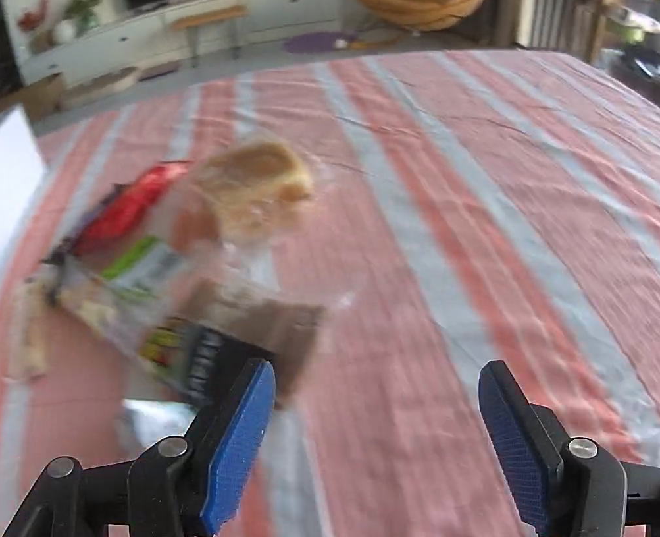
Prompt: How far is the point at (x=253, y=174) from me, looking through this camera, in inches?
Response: I'd say 10.5 inches.

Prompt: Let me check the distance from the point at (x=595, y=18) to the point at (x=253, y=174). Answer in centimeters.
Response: ~200.3 centimeters

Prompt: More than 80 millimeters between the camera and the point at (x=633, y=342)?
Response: Yes

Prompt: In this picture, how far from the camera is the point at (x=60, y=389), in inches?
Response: About 8.3 inches from the camera.

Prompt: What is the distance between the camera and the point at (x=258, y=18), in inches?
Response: It's roughly 91.0 inches from the lens.

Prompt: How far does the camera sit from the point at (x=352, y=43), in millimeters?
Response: The point at (x=352, y=43) sits about 2030 millimeters away.

